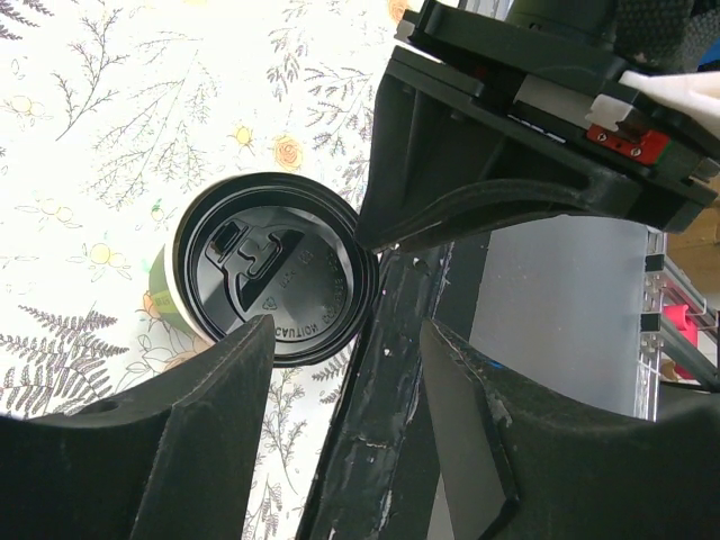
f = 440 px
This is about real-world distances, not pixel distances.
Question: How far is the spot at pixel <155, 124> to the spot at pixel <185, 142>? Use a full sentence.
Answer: The actual distance between the spot at pixel <155, 124> and the spot at pixel <185, 142> is close to 21 millimetres.

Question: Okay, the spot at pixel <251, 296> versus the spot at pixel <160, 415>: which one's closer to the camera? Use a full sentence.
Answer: Of the spot at pixel <251, 296> and the spot at pixel <160, 415>, the shallower in depth is the spot at pixel <160, 415>.

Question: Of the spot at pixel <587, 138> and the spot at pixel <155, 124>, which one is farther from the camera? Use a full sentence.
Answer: Seen from the camera, of the spot at pixel <155, 124> and the spot at pixel <587, 138> the further one is the spot at pixel <155, 124>.

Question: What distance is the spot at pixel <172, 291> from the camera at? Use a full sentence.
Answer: Judging by eye, the spot at pixel <172, 291> is 180 millimetres from the camera.

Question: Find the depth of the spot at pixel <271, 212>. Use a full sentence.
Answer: Relative to the camera, the spot at pixel <271, 212> sits at a depth of 215 millimetres.

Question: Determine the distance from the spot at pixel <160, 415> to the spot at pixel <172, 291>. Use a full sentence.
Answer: The estimated distance from the spot at pixel <172, 291> to the spot at pixel <160, 415> is 122 millimetres.

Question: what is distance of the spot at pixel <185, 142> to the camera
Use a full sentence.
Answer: The photo places the spot at pixel <185, 142> at a depth of 304 millimetres.

